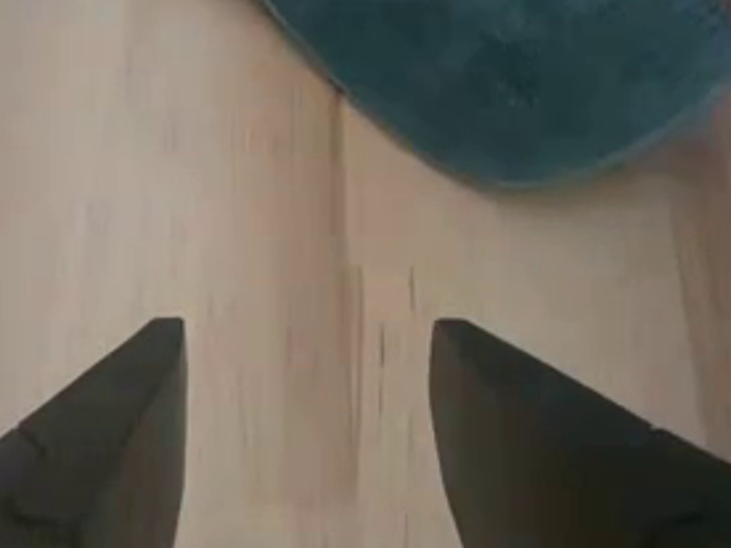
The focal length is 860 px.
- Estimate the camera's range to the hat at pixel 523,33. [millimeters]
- approximately 279 millimeters
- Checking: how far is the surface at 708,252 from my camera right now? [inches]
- approximately 12.1 inches
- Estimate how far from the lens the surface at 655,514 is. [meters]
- approximately 0.067 meters
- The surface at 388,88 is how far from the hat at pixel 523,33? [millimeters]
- approximately 46 millimeters
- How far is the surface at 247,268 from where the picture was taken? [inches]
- approximately 10.4 inches
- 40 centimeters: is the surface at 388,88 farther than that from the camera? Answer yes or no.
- no
